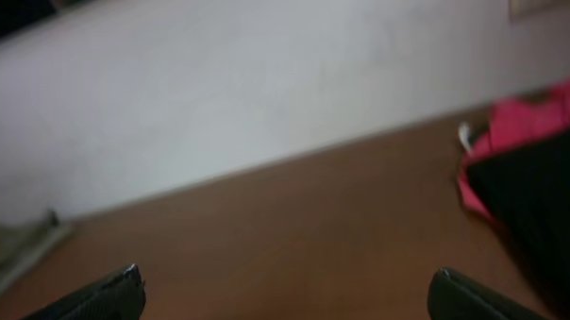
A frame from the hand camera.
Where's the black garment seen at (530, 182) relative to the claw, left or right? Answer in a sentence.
The black garment seen at (530, 182) is positioned to the gripper's right.
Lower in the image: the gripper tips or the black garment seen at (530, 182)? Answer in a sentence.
In the image, the gripper tips appear lower than the black garment seen at (530, 182).
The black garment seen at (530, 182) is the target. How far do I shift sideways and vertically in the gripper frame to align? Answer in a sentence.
It's 25.0 centimeters to the right and 7.1 centimeters down in the gripper's frame.
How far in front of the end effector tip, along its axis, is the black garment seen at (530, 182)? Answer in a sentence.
The forward distance from the fingertips along the gripper's pointing direction to the black garment seen at (530, 182) is 20.7 centimeters.
